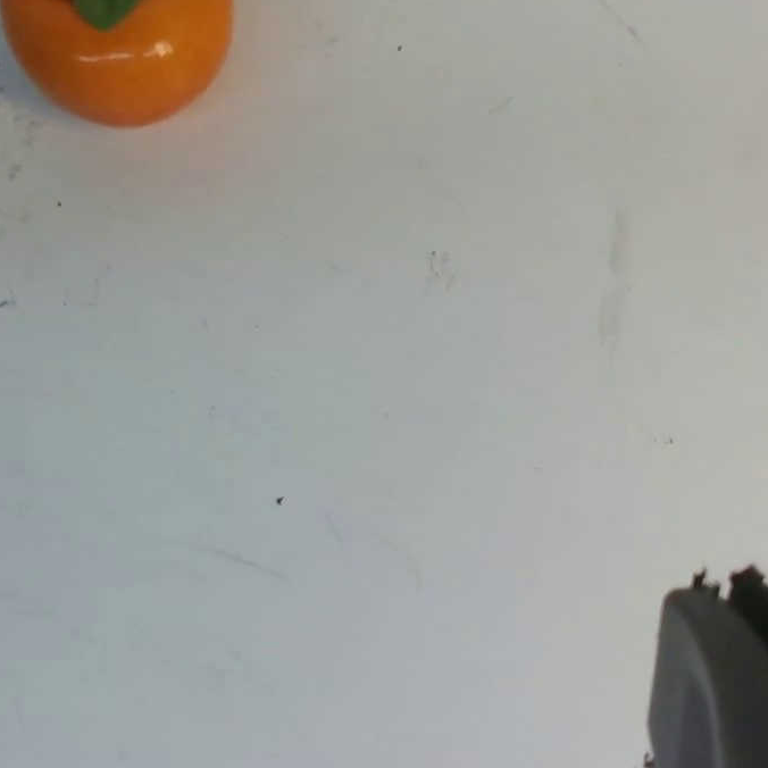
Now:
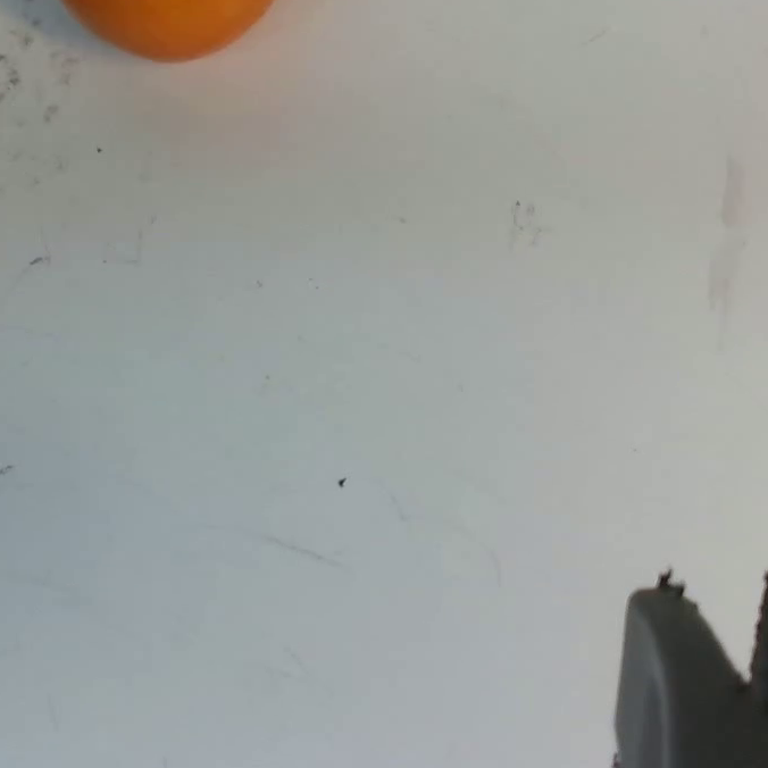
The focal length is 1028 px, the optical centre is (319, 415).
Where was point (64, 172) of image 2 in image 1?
[27, 224]
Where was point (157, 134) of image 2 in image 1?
[112, 190]
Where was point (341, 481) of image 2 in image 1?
[278, 499]
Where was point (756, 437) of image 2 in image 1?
[640, 457]
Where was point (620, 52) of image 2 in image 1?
[522, 120]
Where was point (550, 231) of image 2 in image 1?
[461, 277]
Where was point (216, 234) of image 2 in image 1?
[165, 280]
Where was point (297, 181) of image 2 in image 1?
[238, 232]
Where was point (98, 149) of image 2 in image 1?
[58, 203]
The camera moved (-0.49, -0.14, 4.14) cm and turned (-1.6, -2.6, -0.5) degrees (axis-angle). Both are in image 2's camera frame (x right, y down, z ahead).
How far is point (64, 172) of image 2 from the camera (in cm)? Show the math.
Same point in image 1: (27, 224)
Lens distortion: small
Without the rotation = (27, 224) rotated by (1.6, 2.6, 0.5) degrees = (77, 194)
Shift in y = 194 - 172 = 22 px
Pixels from centre = 194 - 415 = -221 px
Depth = (focal length · move down - pixels from centre · move ahead) / shift = (1028 · (-0.14) - (-221) · 4.14) / 22 = (-143.92 - (-914.94)) / 22 = 771.02 / 22 = 35.0 cm
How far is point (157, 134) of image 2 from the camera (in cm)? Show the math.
Same point in image 1: (112, 190)
Lens distortion: small
Without the rotation = (112, 190) rotated by (1.6, 2.6, 0.5) degrees = (161, 160)
Shift in y = 160 - 134 = 26 px
Pixels from centre = 160 - 415 = -255 px
Depth = (focal length · move down - pixels from centre · move ahead) / shift = (1028 · (-0.14) - (-255) · 4.14) / 26 = (-143.92 - (-1055.7)) / 26 = 911.78 / 26 = 35.1 cm
